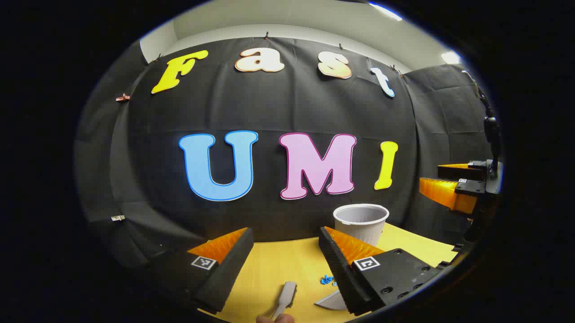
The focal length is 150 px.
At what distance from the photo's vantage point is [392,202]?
0.706 metres

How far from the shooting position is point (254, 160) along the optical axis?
55.1 cm

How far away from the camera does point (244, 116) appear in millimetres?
521

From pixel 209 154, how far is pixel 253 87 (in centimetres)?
36.5

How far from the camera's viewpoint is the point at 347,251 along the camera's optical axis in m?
0.088

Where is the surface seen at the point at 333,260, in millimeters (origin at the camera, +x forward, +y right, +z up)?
(87, 38, -89)

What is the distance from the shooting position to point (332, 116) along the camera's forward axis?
1.909ft

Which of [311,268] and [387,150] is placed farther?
[387,150]

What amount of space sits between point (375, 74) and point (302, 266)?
4.169 ft

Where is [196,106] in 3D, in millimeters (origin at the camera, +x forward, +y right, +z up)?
(476, -387, 281)

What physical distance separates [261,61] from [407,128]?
0.954 meters

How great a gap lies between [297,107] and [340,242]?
0.567 meters

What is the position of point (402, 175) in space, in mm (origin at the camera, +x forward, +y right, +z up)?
(697, 739, -80)

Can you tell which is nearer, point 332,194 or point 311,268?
point 311,268

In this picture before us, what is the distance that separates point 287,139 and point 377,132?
48.4cm

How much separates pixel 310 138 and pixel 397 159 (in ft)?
1.914

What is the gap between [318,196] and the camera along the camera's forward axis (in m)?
0.620

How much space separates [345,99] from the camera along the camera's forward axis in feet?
1.933

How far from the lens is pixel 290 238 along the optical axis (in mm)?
632

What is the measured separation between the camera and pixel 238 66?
488 millimetres
